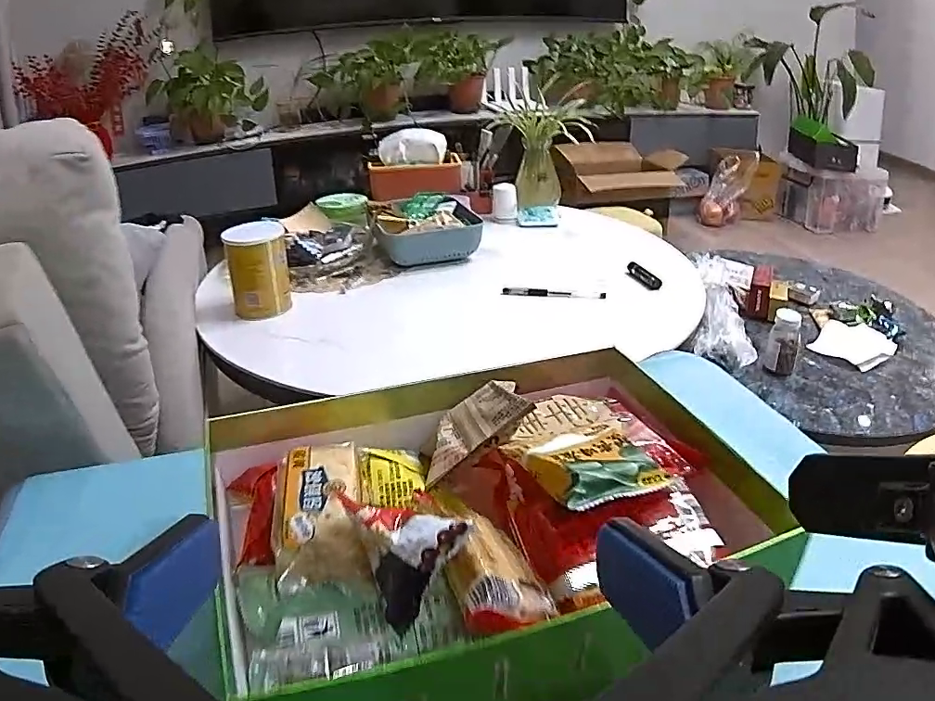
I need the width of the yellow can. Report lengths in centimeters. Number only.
7.8
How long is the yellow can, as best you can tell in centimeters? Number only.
13.3
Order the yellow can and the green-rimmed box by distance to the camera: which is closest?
green-rimmed box
